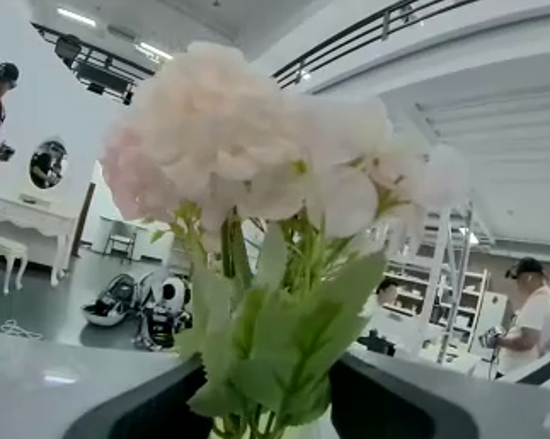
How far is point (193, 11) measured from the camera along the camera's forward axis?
16.457 ft

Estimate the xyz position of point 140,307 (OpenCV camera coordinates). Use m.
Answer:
(-1.277, 0.830, 2.197)

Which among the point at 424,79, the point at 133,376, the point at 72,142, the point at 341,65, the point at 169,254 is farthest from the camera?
the point at 169,254

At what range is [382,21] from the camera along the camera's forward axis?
233.4 centimetres

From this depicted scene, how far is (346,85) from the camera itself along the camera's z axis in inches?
85.92

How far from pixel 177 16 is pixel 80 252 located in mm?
5859

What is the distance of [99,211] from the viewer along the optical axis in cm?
443.9

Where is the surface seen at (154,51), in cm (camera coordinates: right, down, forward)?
(-338.5, -476.9, 615.9)

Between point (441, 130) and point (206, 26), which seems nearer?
point (441, 130)

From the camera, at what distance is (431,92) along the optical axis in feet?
5.503

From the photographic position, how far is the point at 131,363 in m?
0.374

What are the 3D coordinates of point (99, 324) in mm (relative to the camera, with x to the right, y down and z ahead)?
(-1440, 855, 1774)

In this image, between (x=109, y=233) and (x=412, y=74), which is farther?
(x=109, y=233)

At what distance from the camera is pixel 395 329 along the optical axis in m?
1.388

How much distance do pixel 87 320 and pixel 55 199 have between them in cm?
157.2

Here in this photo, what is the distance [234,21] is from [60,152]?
5.063 m

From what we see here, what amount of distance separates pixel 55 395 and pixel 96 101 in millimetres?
3683

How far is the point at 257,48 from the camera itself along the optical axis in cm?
498.2

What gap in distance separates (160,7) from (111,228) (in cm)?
536.0

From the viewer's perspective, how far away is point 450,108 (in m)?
2.058

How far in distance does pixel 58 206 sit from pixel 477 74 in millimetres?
3998

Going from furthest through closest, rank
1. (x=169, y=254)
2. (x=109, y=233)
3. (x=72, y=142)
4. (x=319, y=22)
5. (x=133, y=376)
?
(x=169, y=254) > (x=109, y=233) > (x=319, y=22) > (x=72, y=142) > (x=133, y=376)

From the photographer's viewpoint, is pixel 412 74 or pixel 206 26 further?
pixel 206 26
